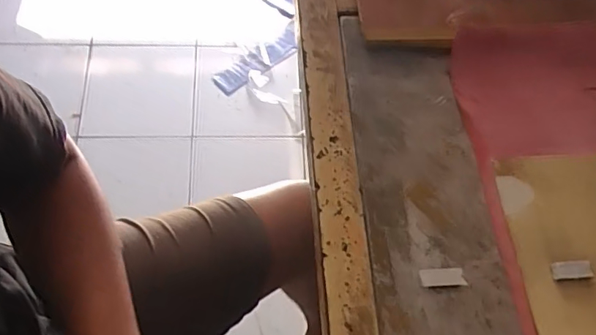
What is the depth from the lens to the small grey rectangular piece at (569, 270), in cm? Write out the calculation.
Edge pixels: (551, 271), (591, 269)
Physical span across the line of sight ≈ 2.9 cm
Span in the image = sqrt((591 - 551)^2 + (271 - 269)^2) = 40 px
Focal length ≈ 510 px
Depth = focal length * physical span / span in the image = 510 * 2.9 / 40 = 37.0 cm
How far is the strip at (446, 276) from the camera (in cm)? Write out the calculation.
Edge pixels: (420, 278), (463, 276)
Physical span across the line of sight ≈ 3.1 cm
Span in the image = sqrt((463 - 420)^2 + (278 - 276)^2) = 43 px
Depth = focal length * physical span / span in the image = 510 * 3.1 / 43 = 36.8 cm
